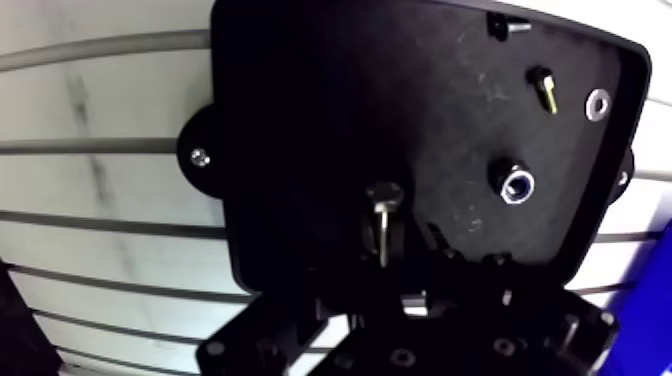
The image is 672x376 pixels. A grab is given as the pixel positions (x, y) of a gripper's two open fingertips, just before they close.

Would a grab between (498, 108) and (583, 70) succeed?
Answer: Yes

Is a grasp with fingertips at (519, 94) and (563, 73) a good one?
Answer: Yes

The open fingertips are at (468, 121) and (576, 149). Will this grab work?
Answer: No

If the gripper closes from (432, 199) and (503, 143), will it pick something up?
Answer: No

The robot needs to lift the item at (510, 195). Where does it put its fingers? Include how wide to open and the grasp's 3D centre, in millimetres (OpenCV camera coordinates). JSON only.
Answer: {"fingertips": [[477, 204], [542, 148]], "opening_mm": 43, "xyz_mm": [92, -7, 171]}

